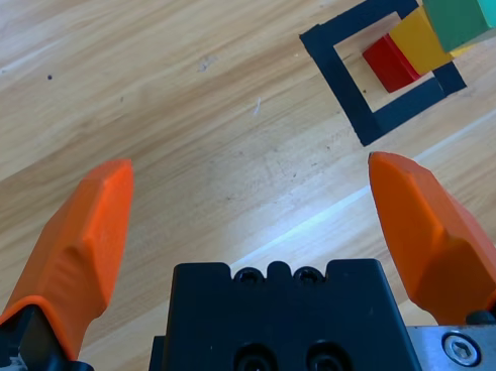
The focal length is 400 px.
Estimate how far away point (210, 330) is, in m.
0.07
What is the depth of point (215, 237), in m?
0.30
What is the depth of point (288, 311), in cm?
7.1
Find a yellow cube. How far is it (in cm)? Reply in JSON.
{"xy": [413, 34], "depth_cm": 25.8}
